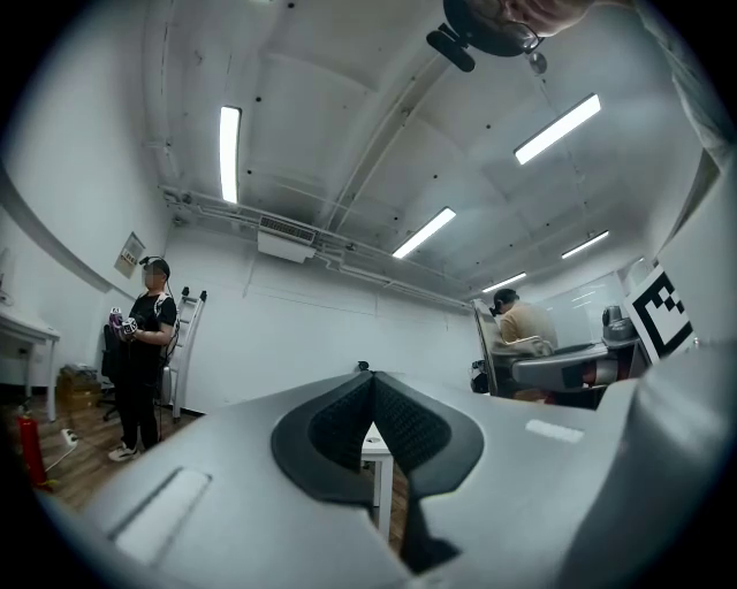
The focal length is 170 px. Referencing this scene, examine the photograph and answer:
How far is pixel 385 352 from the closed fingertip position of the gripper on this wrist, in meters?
8.56

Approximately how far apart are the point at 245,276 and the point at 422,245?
27.395 feet

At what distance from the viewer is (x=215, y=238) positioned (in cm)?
580.0

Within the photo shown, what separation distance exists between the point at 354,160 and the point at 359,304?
6.03 meters

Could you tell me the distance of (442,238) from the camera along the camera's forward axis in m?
8.15

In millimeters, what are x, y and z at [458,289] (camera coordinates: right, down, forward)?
(6350, -313, 12168)

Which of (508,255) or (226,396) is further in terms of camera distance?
(508,255)

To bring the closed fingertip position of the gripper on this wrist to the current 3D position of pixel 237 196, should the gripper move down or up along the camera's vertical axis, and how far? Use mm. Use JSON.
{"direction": "up", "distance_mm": 2810}

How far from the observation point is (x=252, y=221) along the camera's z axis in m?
5.63

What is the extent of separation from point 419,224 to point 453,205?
1672mm

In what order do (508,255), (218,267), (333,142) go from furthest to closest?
(508,255), (218,267), (333,142)

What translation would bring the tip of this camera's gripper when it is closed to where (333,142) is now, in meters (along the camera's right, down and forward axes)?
(-1.136, -4.324, 3.798)

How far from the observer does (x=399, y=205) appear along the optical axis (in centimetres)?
639.0

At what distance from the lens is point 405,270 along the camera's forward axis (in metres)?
9.87

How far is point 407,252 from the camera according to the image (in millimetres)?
6175

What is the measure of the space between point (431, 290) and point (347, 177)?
7.94m

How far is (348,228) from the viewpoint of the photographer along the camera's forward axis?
7.54 meters

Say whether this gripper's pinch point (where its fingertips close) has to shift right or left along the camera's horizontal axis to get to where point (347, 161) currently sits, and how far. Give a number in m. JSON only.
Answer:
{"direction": "left", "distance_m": 0.805}

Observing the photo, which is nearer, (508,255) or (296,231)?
(296,231)

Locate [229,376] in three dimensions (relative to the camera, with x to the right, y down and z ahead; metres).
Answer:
(-5.004, 2.909, 4.693)

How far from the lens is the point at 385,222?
7.25 meters

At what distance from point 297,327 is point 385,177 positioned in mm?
6493

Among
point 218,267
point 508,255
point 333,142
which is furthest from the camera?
point 508,255

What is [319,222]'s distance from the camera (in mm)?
6705

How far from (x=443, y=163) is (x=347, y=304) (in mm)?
6853

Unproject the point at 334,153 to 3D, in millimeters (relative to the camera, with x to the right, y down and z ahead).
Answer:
(-1148, -4134, 4242)
